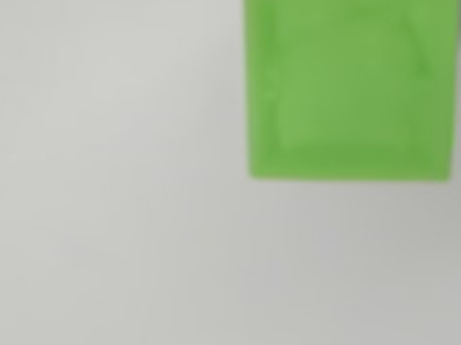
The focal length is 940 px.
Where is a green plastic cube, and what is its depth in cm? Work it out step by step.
Location: (353, 25)
Opposite edges: (247, 62), (454, 62)
Size in pixels = 454 - 247 = 207 px
True size: about 5.3 cm
Distance = focal length * true size / size in pixels = 940 * 5.3 / 207 = 24.1 cm
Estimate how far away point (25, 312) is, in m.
0.378
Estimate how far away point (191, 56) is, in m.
0.347
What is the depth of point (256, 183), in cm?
36.0
